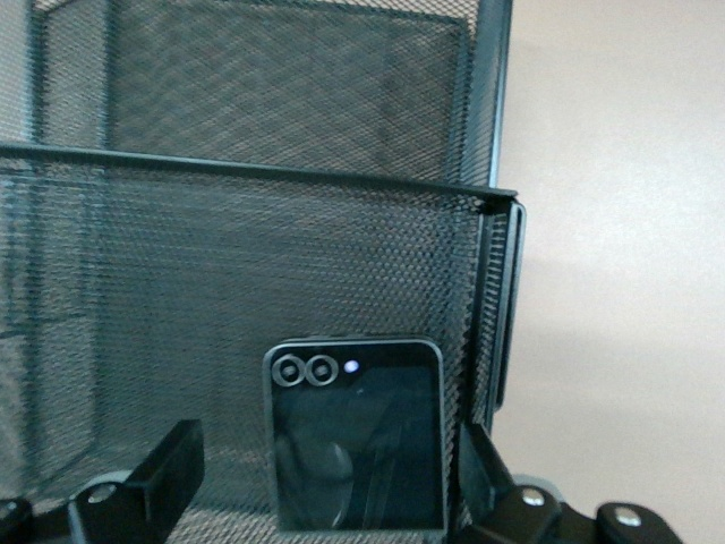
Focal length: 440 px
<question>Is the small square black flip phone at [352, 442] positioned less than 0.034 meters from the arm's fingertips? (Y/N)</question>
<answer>Y.</answer>
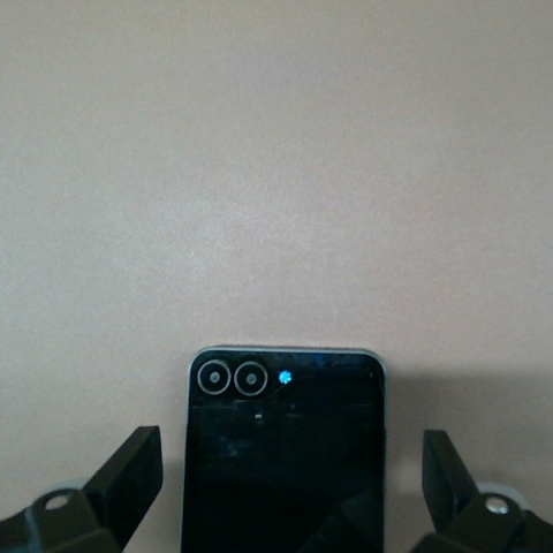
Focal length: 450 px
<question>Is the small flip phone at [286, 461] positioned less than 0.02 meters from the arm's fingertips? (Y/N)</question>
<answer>Y.</answer>
